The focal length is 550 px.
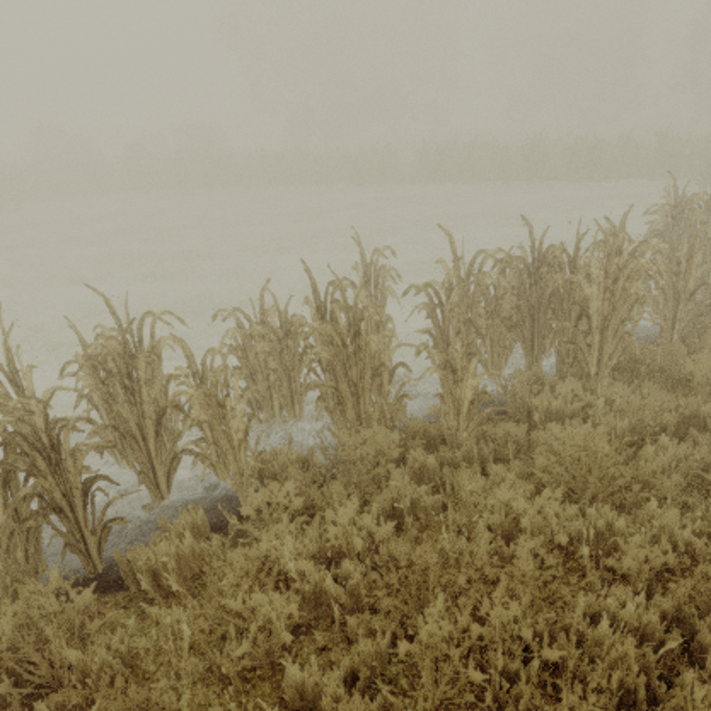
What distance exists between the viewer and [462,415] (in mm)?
5191

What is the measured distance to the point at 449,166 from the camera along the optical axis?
2734 centimetres

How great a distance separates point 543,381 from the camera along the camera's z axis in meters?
6.53

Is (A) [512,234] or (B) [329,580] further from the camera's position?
(A) [512,234]

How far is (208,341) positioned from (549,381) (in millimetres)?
6385

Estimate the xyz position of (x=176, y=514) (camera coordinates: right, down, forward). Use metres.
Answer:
(-1.67, 1.50, 5.12)

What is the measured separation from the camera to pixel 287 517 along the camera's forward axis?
4.27 m

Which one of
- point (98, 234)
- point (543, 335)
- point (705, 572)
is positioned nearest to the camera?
point (705, 572)

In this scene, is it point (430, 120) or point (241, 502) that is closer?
point (241, 502)

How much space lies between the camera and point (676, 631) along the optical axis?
301 centimetres

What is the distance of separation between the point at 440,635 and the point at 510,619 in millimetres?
426

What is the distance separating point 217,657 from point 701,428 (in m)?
5.01

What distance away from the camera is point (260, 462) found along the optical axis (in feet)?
16.6

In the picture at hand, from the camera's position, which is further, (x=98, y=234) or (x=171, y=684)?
(x=98, y=234)

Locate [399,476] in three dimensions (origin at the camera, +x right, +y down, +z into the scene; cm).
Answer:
(39, 105, 459)

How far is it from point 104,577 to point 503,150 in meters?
25.4

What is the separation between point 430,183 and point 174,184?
14268 millimetres

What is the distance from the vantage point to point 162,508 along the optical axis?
207 inches

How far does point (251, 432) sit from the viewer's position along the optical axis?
6624 millimetres

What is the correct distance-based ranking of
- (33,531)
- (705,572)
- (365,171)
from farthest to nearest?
(365,171)
(33,531)
(705,572)

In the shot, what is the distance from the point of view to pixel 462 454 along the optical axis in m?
5.12
